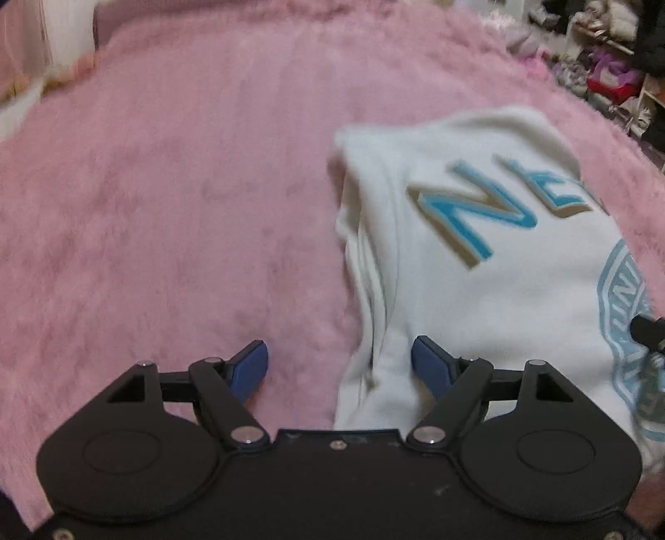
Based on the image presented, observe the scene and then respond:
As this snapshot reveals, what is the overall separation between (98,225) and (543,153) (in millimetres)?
441

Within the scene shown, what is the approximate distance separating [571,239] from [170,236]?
0.306 metres

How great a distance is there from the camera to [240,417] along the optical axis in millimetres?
68

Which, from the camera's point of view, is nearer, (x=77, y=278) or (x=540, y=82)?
(x=77, y=278)

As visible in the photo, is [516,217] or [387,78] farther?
[387,78]

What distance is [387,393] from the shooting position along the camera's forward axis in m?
0.150

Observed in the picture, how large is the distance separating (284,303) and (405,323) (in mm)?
77

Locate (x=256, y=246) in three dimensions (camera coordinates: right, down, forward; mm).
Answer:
(-58, -19, 219)

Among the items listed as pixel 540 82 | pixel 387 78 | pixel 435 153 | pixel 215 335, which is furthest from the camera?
pixel 540 82

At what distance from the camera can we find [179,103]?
380mm

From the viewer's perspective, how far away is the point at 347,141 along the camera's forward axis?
263 mm

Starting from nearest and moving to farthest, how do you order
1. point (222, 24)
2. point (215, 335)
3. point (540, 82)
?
point (215, 335) < point (540, 82) < point (222, 24)

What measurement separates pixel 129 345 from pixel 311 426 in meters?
0.126

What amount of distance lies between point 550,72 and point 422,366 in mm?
1406

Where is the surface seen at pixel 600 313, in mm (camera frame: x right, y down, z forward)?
(170, 27, 146)

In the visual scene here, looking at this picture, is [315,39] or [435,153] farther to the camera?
[315,39]

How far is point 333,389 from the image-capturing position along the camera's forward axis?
167 millimetres

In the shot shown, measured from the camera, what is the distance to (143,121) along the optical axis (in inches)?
13.61

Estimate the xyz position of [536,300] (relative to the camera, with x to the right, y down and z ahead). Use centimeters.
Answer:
(11.8, 1.6, 15.8)

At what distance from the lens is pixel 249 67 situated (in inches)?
19.03

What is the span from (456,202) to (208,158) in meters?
0.234

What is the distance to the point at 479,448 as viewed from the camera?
0.175ft

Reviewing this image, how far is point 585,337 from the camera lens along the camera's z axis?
140 mm
